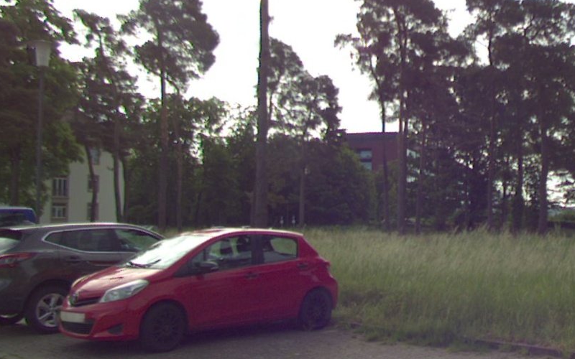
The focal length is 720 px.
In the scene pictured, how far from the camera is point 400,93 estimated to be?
50.2m

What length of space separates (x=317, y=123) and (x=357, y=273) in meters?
63.5

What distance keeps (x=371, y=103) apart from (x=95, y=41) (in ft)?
94.8

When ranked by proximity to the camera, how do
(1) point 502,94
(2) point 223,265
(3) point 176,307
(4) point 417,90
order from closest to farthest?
(3) point 176,307 < (2) point 223,265 < (4) point 417,90 < (1) point 502,94

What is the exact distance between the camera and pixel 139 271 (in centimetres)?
937

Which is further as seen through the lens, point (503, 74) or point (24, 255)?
point (503, 74)

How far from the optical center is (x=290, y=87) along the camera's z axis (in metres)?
79.8

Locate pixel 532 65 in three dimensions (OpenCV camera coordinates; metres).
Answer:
(17.82, -8.06, 50.21)

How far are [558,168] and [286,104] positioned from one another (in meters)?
31.9

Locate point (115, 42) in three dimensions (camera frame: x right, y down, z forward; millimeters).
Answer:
(-16428, -13005, 74241)

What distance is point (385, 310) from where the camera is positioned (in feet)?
34.8

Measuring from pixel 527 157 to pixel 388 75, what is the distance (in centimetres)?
1839

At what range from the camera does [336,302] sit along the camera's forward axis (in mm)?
10924

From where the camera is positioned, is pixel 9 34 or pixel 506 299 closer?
pixel 506 299

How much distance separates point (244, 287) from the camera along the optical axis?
981 centimetres

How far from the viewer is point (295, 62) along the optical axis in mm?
79468

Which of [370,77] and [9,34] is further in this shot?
[370,77]

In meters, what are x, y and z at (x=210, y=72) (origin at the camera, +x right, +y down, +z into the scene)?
(-5.25, -7.33, 52.43)

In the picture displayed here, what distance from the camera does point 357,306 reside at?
1162cm

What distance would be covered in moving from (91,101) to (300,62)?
74.4 ft

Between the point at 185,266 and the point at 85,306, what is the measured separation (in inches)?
50.0

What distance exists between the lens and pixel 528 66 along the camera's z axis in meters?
50.6

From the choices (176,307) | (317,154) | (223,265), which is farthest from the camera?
(317,154)
